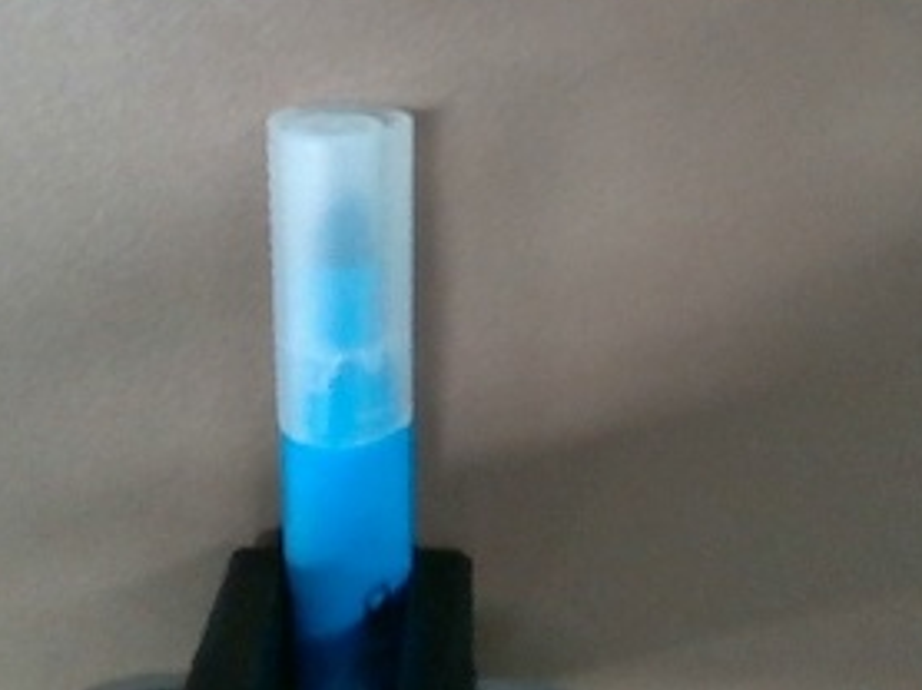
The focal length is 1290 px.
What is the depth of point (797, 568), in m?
0.15
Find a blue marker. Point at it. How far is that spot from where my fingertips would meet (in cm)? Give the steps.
Where the fingertips would meet: at (358, 635), depth: about 16.4 cm
Blue marker: at (343, 160), depth: about 13.4 cm
Forward = object depth - fingertip depth = 13.4 - 16.4 = -3.0 cm
Right of the fingertips: about 0.0 cm
Down from the fingertips: about -6.0 cm
Distance = sqrt(forward^2 + right^2 + down^2) = sqrt((-3.0)^2 + 0.0^2 + (-6.0)^2) = 6.7 cm
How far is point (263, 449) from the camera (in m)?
0.15
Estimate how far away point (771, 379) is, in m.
0.15
